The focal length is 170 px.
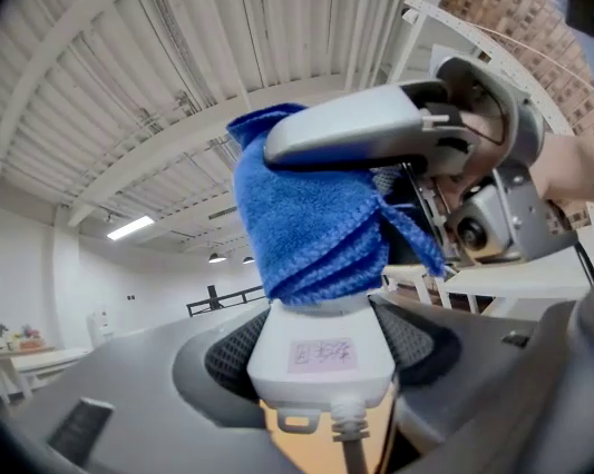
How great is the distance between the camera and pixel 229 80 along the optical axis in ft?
4.049

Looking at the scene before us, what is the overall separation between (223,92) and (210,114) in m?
0.268

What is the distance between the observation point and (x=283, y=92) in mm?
1371

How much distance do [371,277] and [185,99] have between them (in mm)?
2192

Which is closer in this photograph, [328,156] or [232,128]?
[328,156]

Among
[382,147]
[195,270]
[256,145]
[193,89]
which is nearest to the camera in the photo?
[382,147]

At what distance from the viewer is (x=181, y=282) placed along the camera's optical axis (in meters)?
4.045

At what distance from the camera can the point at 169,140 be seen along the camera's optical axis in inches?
56.82

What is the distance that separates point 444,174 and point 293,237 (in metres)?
0.109

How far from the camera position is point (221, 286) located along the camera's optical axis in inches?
189.97

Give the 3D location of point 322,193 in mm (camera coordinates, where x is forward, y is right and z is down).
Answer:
(82, 13, -22)

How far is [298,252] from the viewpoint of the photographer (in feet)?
0.258

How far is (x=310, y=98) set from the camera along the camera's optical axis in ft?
4.496

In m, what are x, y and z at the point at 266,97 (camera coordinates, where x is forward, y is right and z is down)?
(1.381, -0.342, -1.418)

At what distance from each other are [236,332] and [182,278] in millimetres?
5194

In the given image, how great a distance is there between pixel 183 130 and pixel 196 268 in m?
4.224

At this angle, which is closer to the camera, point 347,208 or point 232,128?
point 347,208

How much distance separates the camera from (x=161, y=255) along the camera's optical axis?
369.2cm

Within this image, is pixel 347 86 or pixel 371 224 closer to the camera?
pixel 371 224

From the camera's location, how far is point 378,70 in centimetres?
116.2

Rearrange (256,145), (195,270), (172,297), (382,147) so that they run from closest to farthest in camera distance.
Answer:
1. (382,147)
2. (256,145)
3. (172,297)
4. (195,270)

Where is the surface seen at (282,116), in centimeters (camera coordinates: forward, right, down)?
(9.9, -1.2, -8.3)

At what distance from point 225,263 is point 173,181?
3.040m
